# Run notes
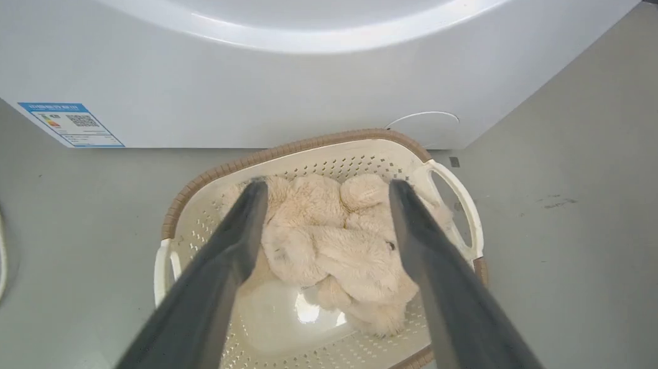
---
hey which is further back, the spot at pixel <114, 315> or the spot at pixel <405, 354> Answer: the spot at pixel <114, 315>
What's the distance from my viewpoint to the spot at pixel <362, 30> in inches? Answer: about 10.7 inches
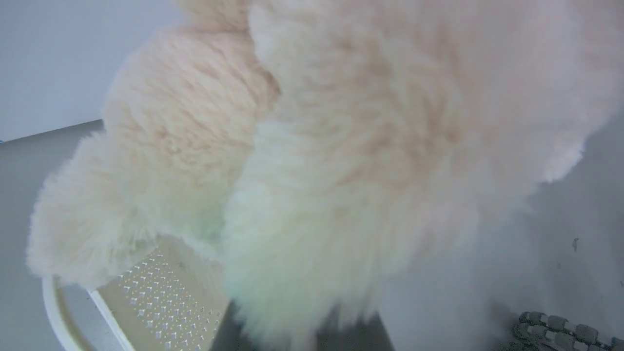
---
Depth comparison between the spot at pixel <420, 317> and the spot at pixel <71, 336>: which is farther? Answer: the spot at pixel <420, 317>
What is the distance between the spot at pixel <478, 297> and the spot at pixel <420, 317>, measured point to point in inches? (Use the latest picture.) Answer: about 4.9 inches
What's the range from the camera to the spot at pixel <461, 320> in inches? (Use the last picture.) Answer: about 15.7 inches
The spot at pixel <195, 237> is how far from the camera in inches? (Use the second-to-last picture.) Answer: about 12.9 inches
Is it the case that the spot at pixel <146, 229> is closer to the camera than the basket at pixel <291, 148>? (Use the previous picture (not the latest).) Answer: no
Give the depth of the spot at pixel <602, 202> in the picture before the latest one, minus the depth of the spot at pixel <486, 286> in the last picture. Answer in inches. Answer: 5.2 inches
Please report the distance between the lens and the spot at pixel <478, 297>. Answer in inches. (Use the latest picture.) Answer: about 16.3 inches
